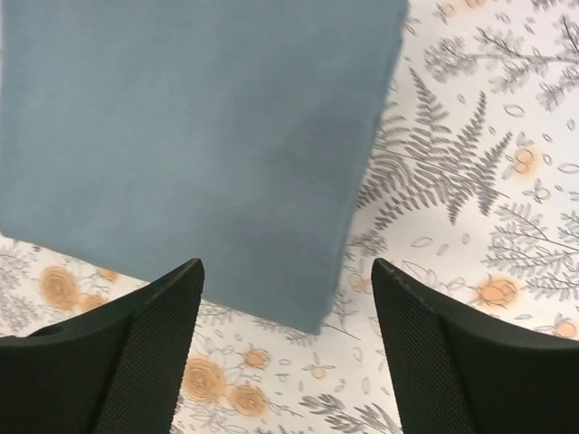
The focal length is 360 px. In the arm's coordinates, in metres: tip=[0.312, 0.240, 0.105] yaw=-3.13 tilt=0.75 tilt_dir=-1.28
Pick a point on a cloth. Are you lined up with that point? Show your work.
Cloth: at (175, 130)
Going straight down, the gripper lands at: (318, 233)
Gap right in the image ~ -0.094 m
Gap up in the image ~ 0.064 m
Image right, in the arm's axes = (cos(yaw), sin(yaw)) = (cos(-3.13), sin(-3.13)) = (-1.000, -0.012)
Image up, in the arm's axes = (-sin(yaw), cos(yaw)) = (0.012, -1.000)
Move = gap right * image right + gap up * image up = -0.094 * (-1.000, -0.012) + 0.064 * (0.012, -1.000) = (0.095, -0.063) m
Goal = tip + move = (0.312, 0.240) + (0.095, -0.063) = (0.407, 0.177) m
Distance to move = sqrt(0.095**2 + (-0.063)**2) = 0.114 m
Lined up (within 0.02 m)? 0.114 >= 0.02, so no
